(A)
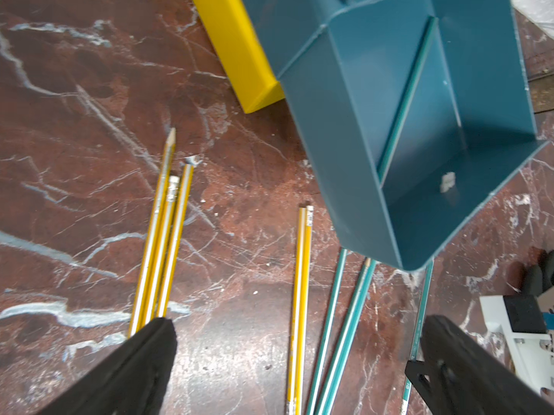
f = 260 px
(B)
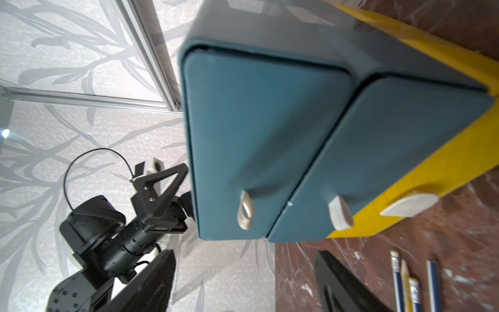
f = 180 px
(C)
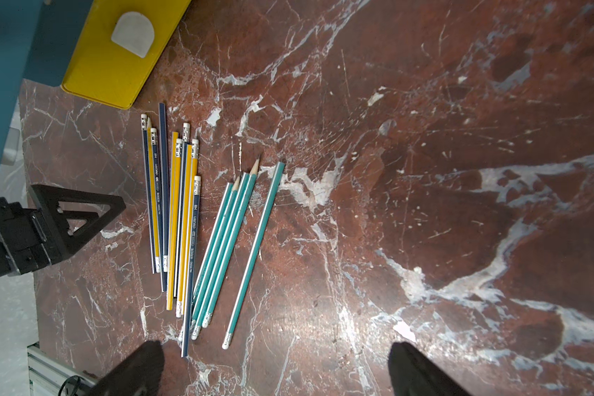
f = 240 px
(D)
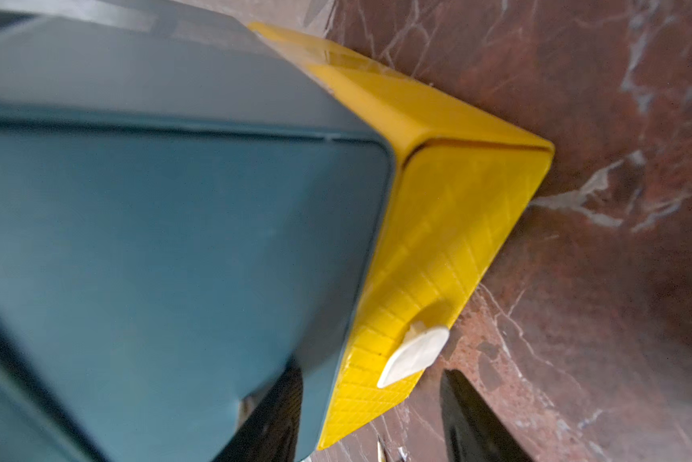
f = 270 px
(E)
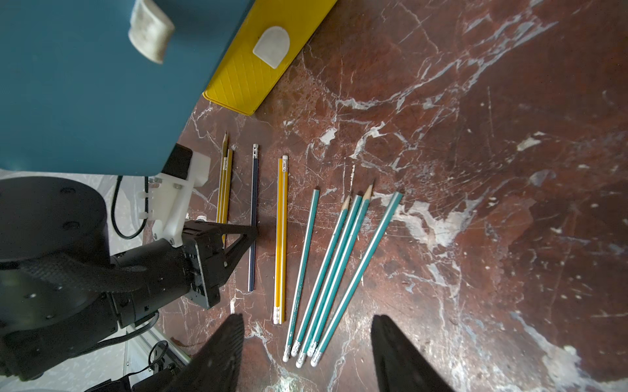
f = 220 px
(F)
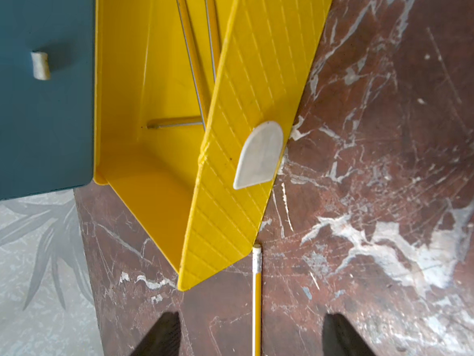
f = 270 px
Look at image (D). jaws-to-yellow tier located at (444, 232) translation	1 inch right, 2 inches up and 1 inch forward
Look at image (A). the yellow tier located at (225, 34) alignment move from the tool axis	2 inches left and 4 inches up
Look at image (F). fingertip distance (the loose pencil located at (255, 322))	6 inches
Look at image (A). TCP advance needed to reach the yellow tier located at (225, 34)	6 inches
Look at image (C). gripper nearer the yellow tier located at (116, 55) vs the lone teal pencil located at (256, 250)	the lone teal pencil
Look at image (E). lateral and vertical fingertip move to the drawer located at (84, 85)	4 inches left and 3 inches up
